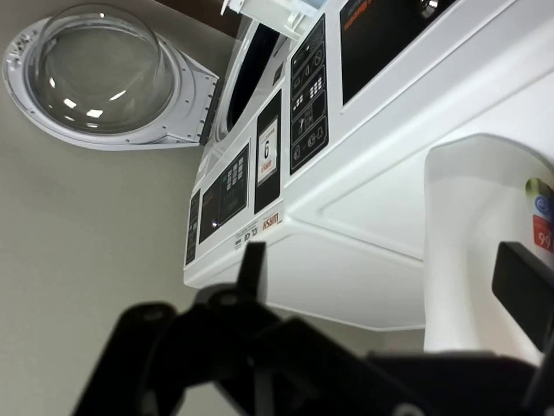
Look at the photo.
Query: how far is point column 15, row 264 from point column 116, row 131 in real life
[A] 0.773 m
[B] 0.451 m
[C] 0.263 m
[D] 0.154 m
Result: [B] 0.451 m
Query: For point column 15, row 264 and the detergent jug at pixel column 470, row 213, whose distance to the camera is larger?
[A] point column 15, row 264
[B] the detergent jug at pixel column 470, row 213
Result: [A] point column 15, row 264
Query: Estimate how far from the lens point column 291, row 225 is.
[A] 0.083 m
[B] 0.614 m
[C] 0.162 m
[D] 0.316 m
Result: [B] 0.614 m
